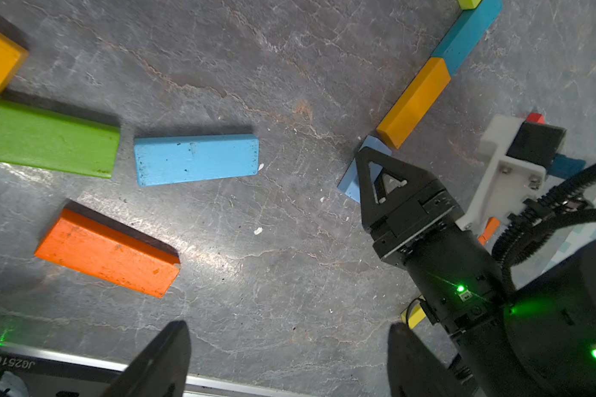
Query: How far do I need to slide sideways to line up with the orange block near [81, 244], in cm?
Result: It comes to 13.6 cm left.
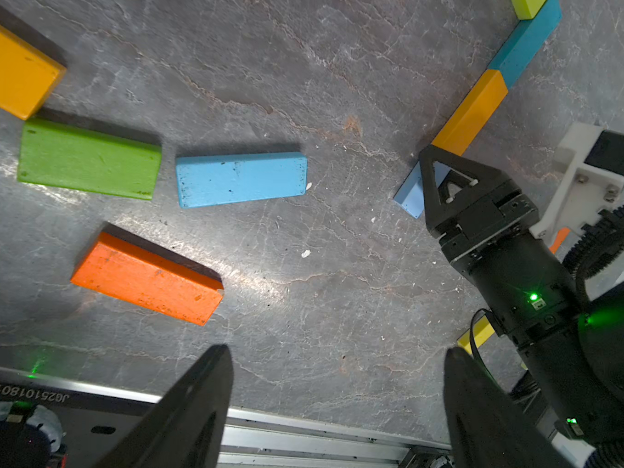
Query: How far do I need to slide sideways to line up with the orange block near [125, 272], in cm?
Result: It comes to 13.3 cm left.
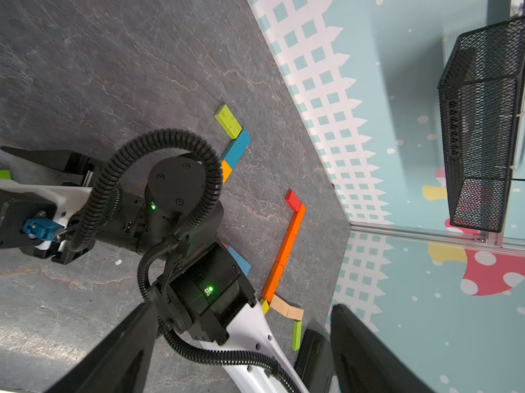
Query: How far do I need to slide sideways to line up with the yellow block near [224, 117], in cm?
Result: It comes to 3.3 cm left.
